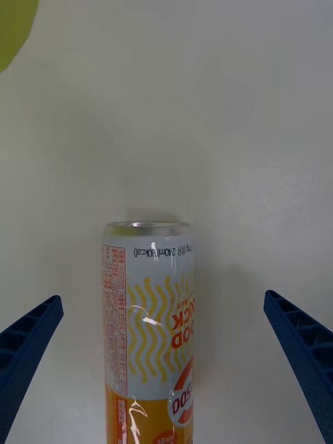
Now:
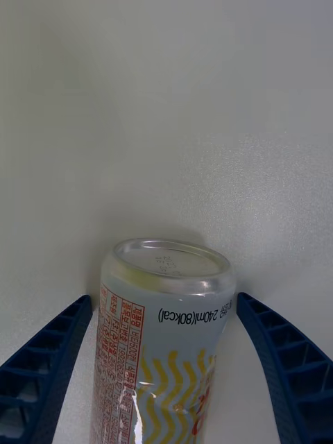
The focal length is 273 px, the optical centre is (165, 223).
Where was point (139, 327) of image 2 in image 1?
[123, 263]
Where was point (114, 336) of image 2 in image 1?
[110, 275]
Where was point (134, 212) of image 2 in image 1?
[127, 204]
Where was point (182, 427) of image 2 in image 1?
[162, 338]
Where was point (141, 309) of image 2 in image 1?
[122, 250]
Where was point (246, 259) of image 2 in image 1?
[212, 229]
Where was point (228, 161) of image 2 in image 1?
[187, 160]
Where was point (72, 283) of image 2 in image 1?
[88, 262]
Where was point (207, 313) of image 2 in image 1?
[167, 250]
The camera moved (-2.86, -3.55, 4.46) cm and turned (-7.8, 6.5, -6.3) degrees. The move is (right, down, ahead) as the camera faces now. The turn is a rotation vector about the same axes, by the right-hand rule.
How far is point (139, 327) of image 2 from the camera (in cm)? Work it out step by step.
Match in image 1: (123, 263)
Lens distortion: small
Corrected for the turn = (123, 263) rotated by (7.8, -6.5, 6.3) degrees = (89, 219)
Shift in y = 219 - 327 = -108 px
Pixels from centre = 219 - 223 = -4 px
Depth = (focal length * move down - pixels from centre * move ahead) / shift = (273 * (-3.55) - (-4) * 4.46) / (-108) = (-969.15 - (-17.84)) / (-108) = -951.31 / (-108) = 8.8 cm
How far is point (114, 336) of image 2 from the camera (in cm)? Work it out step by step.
Match in image 1: (110, 275)
Lens distortion: small
Corrected for the turn = (110, 275) rotated by (7.8, -6.5, 6.3) degrees = (75, 230)
Shift in y = 230 - 336 = -106 px
Pixels from centre = 230 - 223 = 7 px
Depth = (focal length * move down - pixels from centre * move ahead) / shift = (273 * (-3.55) - 7 * 4.46) / (-106) = (-969.15 - 31.22) / (-106) = -1000.37 / (-106) = 9.4 cm
